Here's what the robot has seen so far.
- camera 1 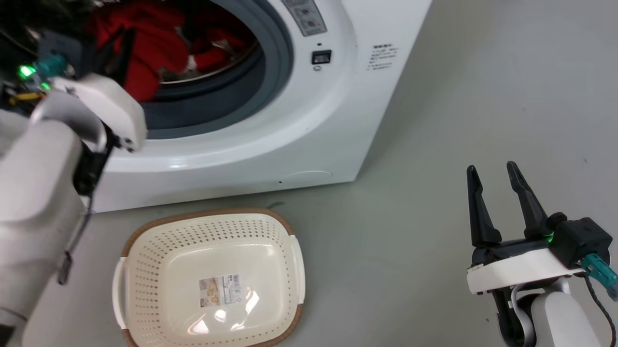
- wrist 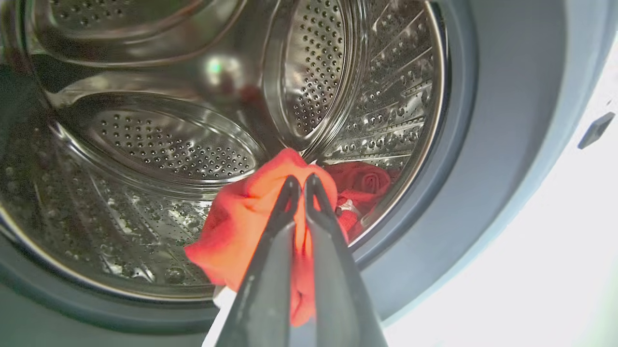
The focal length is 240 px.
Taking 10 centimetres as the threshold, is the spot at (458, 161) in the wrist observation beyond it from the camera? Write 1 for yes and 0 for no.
1
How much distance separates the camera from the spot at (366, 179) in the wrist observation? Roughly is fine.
Roughly 36 centimetres
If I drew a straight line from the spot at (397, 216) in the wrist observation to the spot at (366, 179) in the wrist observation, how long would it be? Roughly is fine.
Roughly 9 centimetres
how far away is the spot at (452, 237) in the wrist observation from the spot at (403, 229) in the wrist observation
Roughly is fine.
Roughly 6 centimetres
